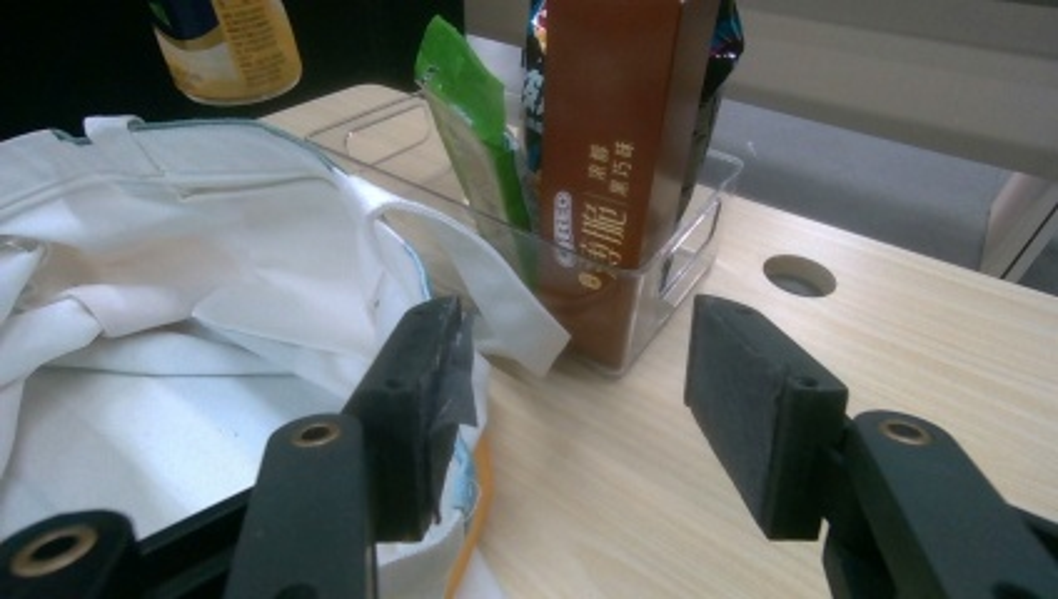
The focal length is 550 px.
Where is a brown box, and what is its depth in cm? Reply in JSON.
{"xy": [627, 43], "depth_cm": 20.0}
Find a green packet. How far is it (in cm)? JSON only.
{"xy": [457, 81], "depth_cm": 27.4}
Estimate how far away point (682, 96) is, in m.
0.219
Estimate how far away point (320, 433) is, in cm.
6.9
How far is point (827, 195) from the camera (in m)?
1.794
